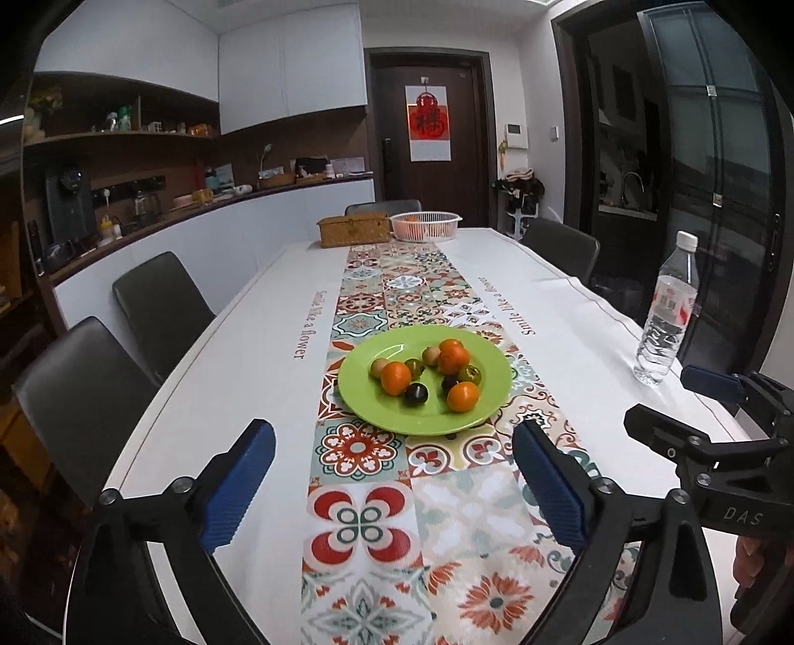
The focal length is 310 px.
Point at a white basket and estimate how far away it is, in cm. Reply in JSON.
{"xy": [426, 226], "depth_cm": 98.7}
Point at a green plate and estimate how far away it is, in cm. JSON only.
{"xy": [377, 412], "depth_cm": 32.5}
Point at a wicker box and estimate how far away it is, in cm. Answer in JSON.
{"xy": [354, 229], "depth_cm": 102.2}
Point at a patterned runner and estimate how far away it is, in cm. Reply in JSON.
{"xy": [367, 521], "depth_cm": 22.8}
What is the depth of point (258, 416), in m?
0.348
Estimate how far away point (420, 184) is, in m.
2.218
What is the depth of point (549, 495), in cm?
7.9
